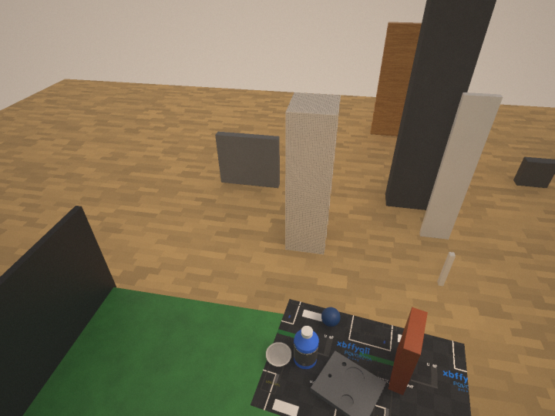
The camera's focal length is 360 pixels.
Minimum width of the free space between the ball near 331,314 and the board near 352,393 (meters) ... 0.076
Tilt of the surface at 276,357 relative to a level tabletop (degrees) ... 0
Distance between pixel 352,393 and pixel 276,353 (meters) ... 0.230
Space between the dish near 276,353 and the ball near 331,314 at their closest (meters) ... 0.131
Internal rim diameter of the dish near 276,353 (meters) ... 0.064
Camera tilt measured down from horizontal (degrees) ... 38
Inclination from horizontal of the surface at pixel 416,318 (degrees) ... 0
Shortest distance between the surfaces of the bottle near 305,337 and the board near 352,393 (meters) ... 0.028
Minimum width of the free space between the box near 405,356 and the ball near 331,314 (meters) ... 0.175
